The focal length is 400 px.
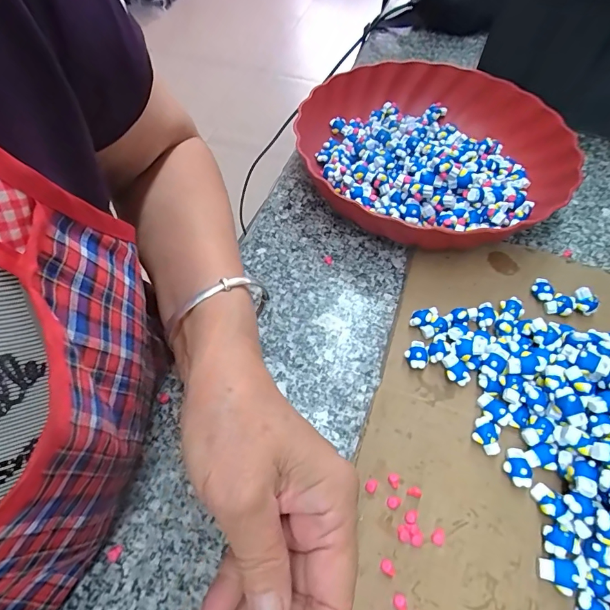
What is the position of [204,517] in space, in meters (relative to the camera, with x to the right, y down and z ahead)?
(-0.058, 0.123, 0.229)

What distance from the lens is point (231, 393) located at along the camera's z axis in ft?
0.545

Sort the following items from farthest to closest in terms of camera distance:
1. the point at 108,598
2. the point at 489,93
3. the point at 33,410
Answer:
the point at 489,93, the point at 108,598, the point at 33,410

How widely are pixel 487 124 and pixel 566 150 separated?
0.095m

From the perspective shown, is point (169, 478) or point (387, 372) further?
point (387, 372)

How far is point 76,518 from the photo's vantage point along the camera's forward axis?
16.0cm

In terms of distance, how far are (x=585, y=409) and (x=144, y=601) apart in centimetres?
26.8

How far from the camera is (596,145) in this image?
1.547ft

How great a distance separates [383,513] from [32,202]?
231 millimetres

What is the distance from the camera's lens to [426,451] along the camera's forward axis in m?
0.249

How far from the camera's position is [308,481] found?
16.3 cm

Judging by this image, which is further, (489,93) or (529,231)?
(489,93)

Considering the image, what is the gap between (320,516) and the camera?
161mm

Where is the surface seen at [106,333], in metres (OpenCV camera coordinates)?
(-0.089, 0.013, 0.178)

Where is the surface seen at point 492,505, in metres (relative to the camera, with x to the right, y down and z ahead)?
(0.111, 0.119, 0.235)

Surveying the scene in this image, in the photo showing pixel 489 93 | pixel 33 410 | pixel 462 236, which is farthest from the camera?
pixel 489 93

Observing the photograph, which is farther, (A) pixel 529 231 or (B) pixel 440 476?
(A) pixel 529 231

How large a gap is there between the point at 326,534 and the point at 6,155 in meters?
0.179

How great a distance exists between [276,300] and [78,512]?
0.619 feet

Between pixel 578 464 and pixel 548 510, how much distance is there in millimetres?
31

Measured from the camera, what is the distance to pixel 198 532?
22.5cm

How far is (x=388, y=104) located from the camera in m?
0.431

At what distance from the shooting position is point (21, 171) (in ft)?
0.442
